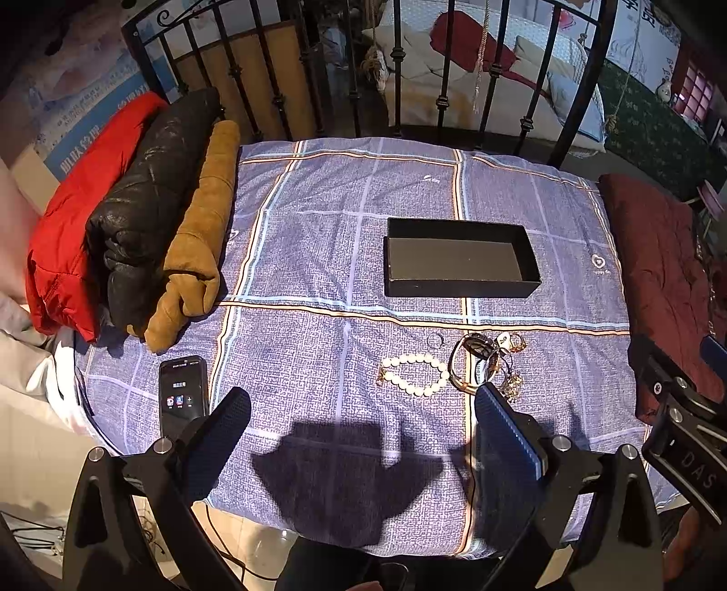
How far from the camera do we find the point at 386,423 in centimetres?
27.0

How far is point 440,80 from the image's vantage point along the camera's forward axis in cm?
92.1

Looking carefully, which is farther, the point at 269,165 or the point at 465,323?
the point at 269,165

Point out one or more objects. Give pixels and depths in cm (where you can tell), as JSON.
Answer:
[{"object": "small ring", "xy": [435, 339]}, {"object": "phone", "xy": [183, 393], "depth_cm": 28.0}, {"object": "white bead bracelet", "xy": [415, 373]}, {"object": "empty black box", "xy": [459, 263], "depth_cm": 36.0}]

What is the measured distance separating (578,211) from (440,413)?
44.6 cm

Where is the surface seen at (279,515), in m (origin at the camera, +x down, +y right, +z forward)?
(0.223, -0.090, 0.225)

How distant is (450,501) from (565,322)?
27.6 centimetres

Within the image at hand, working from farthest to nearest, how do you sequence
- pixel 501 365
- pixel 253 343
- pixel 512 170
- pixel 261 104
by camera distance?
1. pixel 261 104
2. pixel 512 170
3. pixel 253 343
4. pixel 501 365

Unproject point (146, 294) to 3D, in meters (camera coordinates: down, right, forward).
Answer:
(-0.014, -0.267, 0.268)

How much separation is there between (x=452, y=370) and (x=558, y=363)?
15.0 centimetres

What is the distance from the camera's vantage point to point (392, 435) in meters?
0.263

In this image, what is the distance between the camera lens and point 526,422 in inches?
2.98

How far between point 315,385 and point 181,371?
0.178m

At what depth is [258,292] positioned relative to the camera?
35.3 cm

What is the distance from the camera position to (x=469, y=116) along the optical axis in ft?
2.908

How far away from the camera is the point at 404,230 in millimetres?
365

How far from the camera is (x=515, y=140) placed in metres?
0.924

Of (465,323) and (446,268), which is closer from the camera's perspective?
(465,323)
